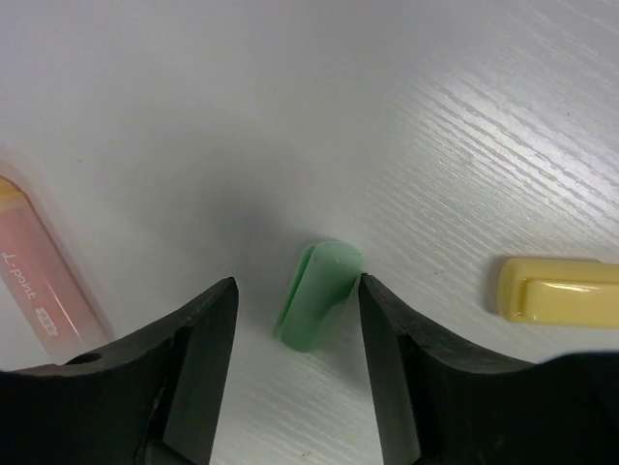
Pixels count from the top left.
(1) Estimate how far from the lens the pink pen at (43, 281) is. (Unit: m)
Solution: Approximately 0.152 m.
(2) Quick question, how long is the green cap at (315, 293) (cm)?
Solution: Approximately 4.7 cm.
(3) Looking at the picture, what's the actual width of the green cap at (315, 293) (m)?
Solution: Approximately 0.019 m.
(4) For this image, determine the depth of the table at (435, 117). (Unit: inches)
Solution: Approximately 5.3 in.
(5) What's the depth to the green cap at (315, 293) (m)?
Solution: Approximately 0.142 m.
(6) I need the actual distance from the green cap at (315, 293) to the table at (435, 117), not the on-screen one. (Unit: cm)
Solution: Approximately 7.6 cm.
